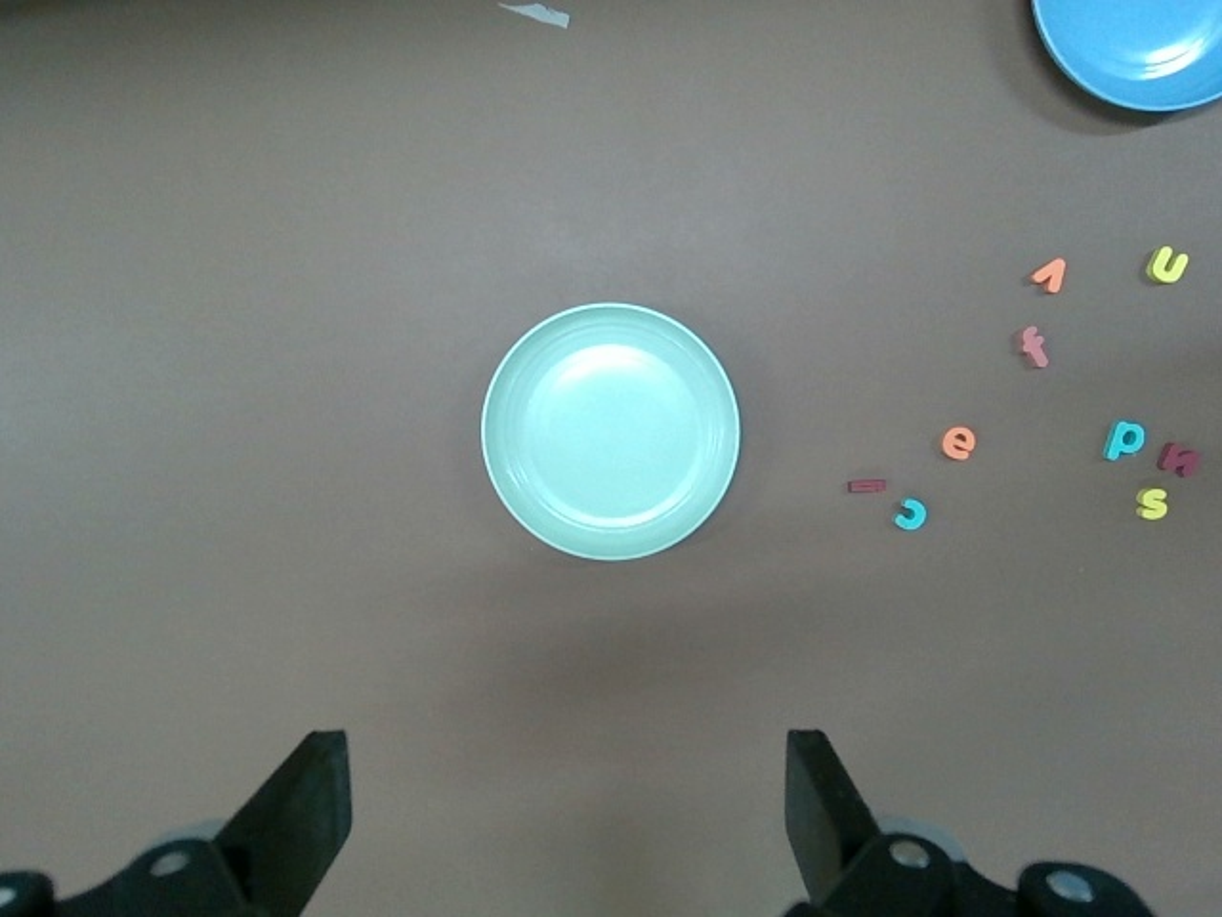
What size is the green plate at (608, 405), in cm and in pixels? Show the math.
Physical size ≈ 19.7 cm
Opposite edges: (519, 341), (700, 522)
Size in the image = sqrt((700 - 519)^2 + (522 - 341)^2) = 256 px
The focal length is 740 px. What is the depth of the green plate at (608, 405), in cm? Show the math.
Distance = focal length * physical size / size in the image = 740 * 19.7 / 256 = 56.9 cm
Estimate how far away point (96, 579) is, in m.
0.612
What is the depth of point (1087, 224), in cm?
56.2
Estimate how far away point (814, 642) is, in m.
0.608
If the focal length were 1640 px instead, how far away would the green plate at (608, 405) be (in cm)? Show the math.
Distance = focal length * physical size / size in the image = 1640 * 19.7 / 256 = 126.2 cm
